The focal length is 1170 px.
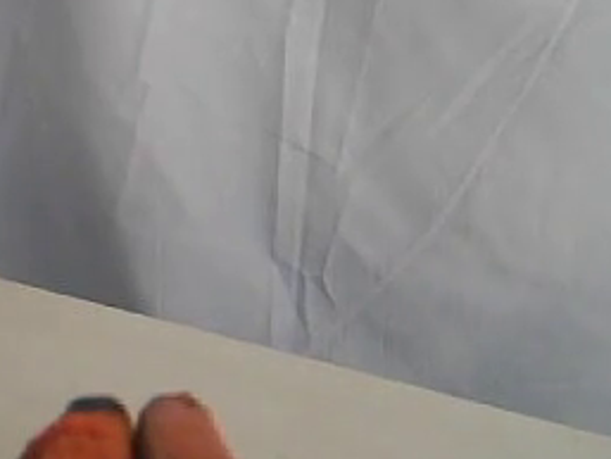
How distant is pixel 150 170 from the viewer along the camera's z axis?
2.556ft

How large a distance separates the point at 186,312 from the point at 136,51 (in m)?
0.191

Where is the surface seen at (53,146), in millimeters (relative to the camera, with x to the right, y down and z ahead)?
(-170, -56, 780)

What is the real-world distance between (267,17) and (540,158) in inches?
7.92

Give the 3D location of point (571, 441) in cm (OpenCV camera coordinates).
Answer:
(14.9, 12.0, 71.1)

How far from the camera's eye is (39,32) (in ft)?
2.453

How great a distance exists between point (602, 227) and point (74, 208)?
35.2 cm

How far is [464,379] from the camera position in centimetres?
85.9

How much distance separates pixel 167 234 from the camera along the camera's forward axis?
79.8 cm

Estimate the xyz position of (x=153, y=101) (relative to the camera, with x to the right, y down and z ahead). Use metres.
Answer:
(-0.099, -0.084, 0.761)

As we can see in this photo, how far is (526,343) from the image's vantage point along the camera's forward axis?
2.787 ft

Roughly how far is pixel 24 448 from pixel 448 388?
0.403m

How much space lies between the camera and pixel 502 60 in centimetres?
76.9

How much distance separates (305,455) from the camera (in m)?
0.601

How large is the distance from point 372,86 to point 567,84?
0.121 metres

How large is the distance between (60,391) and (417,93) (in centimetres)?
32.1

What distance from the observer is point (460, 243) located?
0.816 meters

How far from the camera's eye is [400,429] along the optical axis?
65.9 cm
